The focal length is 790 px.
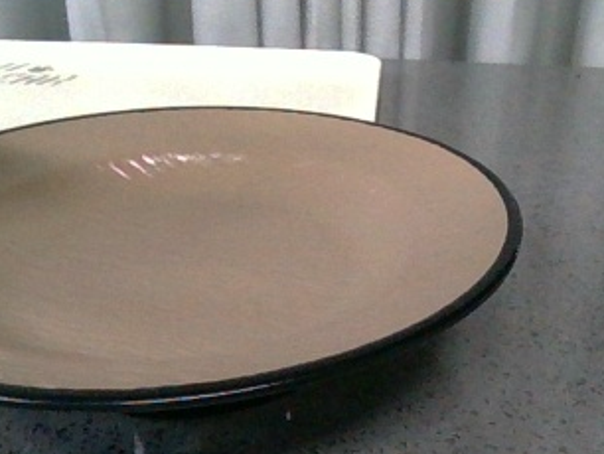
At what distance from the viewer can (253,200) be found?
12.89 inches

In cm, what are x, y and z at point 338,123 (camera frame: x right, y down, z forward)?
(1.6, -4.3, 33.8)

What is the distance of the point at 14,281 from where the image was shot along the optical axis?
27.2cm

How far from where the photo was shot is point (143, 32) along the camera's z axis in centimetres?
74.1

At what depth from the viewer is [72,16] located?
0.731 meters

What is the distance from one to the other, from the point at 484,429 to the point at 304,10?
54.2 cm

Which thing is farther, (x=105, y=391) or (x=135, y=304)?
(x=135, y=304)

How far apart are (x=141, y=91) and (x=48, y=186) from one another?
28.0cm

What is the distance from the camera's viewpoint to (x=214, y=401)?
0.169 meters

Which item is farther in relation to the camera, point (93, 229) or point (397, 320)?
point (93, 229)

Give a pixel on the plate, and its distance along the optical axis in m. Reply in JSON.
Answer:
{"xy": [166, 249], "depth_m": 0.299}

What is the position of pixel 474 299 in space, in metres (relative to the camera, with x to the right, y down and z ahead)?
(0.044, 0.018, 0.198)

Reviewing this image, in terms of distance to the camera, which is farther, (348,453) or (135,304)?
(135,304)

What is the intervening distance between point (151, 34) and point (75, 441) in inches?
22.72

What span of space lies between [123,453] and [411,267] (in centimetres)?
10.5

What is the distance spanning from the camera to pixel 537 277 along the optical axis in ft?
1.050

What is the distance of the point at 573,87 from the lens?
2.032 feet

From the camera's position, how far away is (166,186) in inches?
13.33
